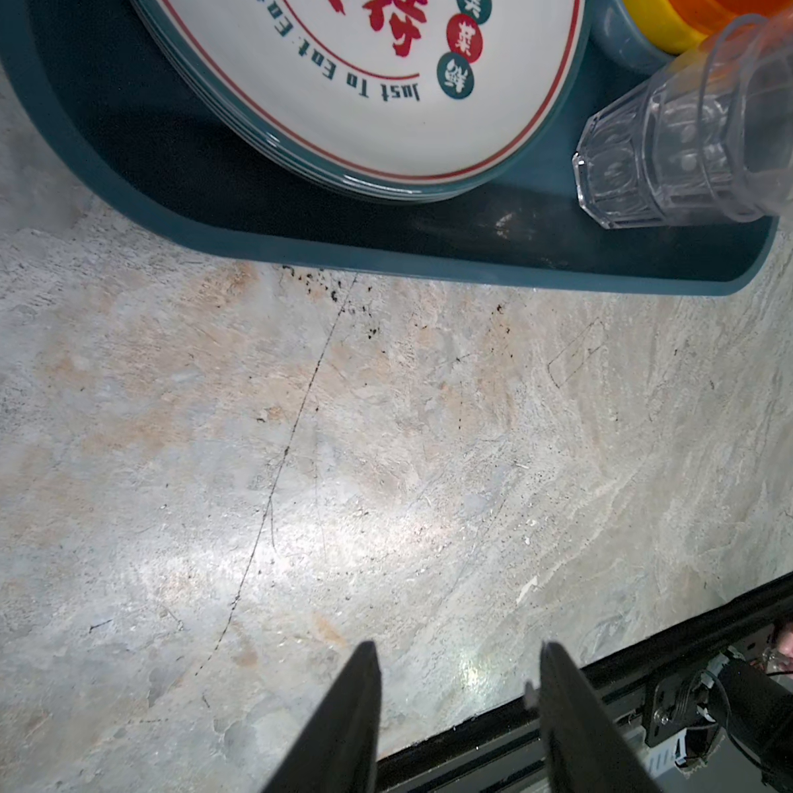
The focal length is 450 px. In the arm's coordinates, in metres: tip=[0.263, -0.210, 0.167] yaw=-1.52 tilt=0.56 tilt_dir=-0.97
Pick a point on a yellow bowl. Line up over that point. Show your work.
Yellow bowl: at (681, 34)
Going straight down, the gripper lands at: (308, 460)
Error right in the picture: about 0.181 m
Error up in the picture: about 0.199 m
Picture right, in the arm's axes = (cos(yaw), sin(yaw)) = (cos(-1.52), sin(-1.52)) = (0.051, -0.999)
Picture up, in the arm's axes = (-sin(yaw), cos(yaw)) = (0.999, 0.051)
Move = error right * picture right + error up * picture up = 0.181 * (0.051, -0.999) + 0.199 * (0.999, 0.051) = (0.208, -0.171) m
Target = tip + move = (0.263, -0.210) + (0.208, -0.171) = (0.471, -0.381) m
Distance to move = sqrt(0.208^2 + (-0.171)^2) = 0.269 m
Lined up to begin with (within 0.02 m)? 0.269 >= 0.02, so no
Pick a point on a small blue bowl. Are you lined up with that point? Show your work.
Small blue bowl: at (620, 39)
Going straight down, the gripper lands at: (308, 460)
Error right in the picture: about 0.165 m
Error up in the picture: about 0.204 m
Picture right, in the arm's axes = (cos(yaw), sin(yaw)) = (cos(-1.52), sin(-1.52)) = (0.051, -0.999)
Picture up, in the arm's axes = (-sin(yaw), cos(yaw)) = (0.999, 0.051)
Move = error right * picture right + error up * picture up = 0.165 * (0.051, -0.999) + 0.204 * (0.999, 0.051) = (0.212, -0.154) m
Target = tip + move = (0.263, -0.210) + (0.212, -0.154) = (0.475, -0.364) m
Distance to move = sqrt(0.212^2 + (-0.154)^2) = 0.262 m
Lined up (within 0.02 m)? 0.262 >= 0.02, so no
